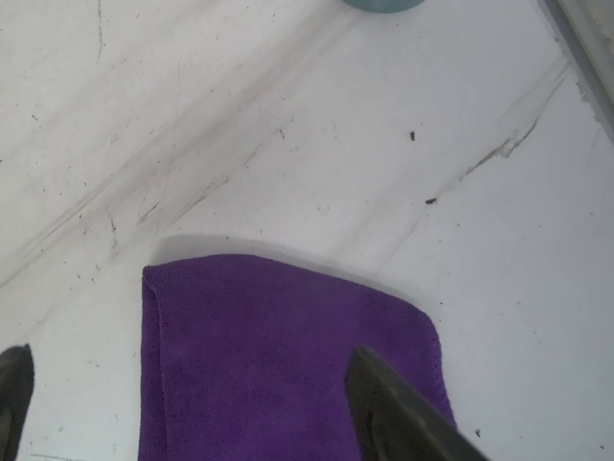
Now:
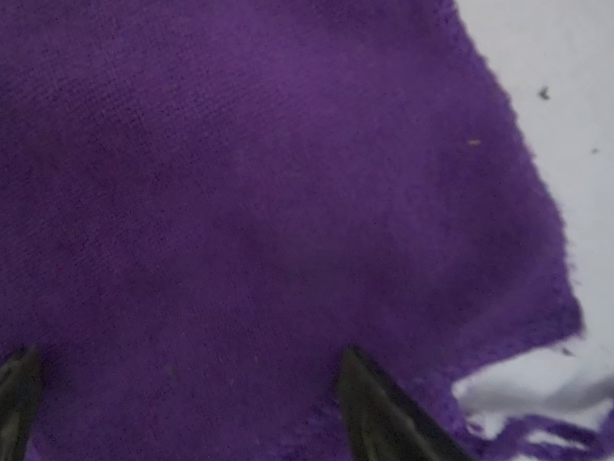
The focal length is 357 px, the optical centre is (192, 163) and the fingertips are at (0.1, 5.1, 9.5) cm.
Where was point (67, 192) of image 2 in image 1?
[245, 357]
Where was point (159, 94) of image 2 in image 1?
[309, 345]
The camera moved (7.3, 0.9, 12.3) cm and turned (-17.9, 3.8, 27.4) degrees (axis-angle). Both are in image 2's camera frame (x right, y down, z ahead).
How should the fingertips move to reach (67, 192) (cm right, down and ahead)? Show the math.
Match in image 1: (245, 357)
Lens distortion: small
Without the rotation = (245, 357) rotated by (17.9, -3.8, -27.4) degrees = (268, 198)
Disparity in x = 268 − 67 = 201 px
Pixels from centre = 268 − 192 = 76 px
Depth = (focal length × move right − pixels from centre × move ahead) ÷ disparity = (357 × 7.3 − 76 × 12.3) ÷ 201 = (2606.1 − 934.8) ÷ 201 = 1671.3 ÷ 201 = 8.3 cm
Right of the camera = (x − centre x) × depth ÷ focal length = (67 − 192) × 8.3 ÷ 357 = -2.9 cm
Down from the camera = (y − centre y) × depth ÷ focal length = (192 − 163) × 8.3 ÷ 357 = 0.7 cm
From the fingertips = (right, down, depth) − fingertips = (-2.9, 0.7, 8.3) − (0.1, 5.1, 9.5) = (-3.0, -4.4, -1.2) cm
Between the fingers? no
